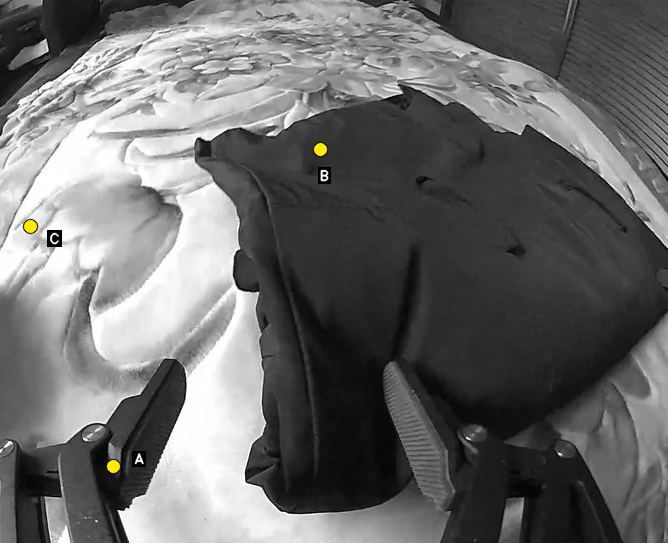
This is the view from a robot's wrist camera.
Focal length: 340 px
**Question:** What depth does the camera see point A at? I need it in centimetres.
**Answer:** 5.4

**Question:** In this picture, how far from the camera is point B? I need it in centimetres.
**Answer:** 22.7

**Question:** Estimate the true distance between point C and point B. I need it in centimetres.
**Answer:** 23.9

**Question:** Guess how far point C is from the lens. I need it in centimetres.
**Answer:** 19.0

